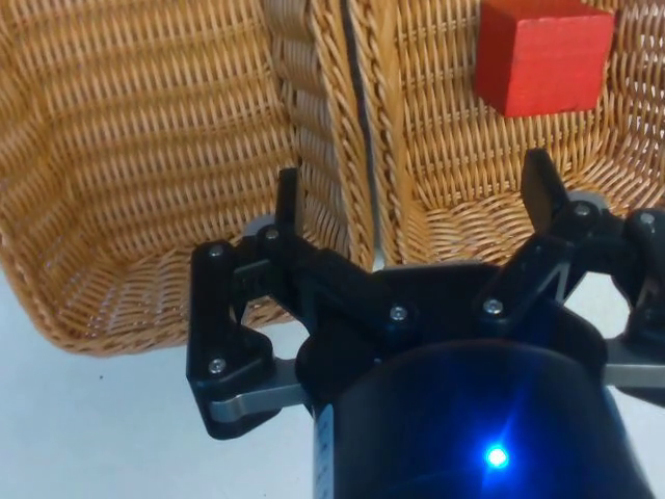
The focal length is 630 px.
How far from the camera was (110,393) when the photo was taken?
1.556 ft

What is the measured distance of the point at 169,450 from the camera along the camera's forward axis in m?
0.515

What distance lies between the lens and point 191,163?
37.9 cm

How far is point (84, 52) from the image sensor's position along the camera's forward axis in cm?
33.8

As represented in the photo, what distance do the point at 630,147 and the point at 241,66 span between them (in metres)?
0.247

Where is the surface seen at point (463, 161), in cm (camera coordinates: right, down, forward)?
(8.2, -6.3, 40.1)

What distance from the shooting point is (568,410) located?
0.110 meters

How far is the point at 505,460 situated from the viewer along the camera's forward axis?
0.102 meters

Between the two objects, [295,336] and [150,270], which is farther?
[295,336]

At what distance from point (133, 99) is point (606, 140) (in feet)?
0.961

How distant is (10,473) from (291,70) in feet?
1.292

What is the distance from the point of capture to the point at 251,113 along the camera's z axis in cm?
36.7

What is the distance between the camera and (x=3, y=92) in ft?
1.075

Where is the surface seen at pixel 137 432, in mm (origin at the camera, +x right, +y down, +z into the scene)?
(-155, 135, 500)

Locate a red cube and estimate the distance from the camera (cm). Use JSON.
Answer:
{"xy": [542, 54], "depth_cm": 31.9}

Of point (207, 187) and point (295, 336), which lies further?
point (295, 336)

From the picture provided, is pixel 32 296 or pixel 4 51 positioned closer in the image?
pixel 4 51

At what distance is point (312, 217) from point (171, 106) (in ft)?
0.345
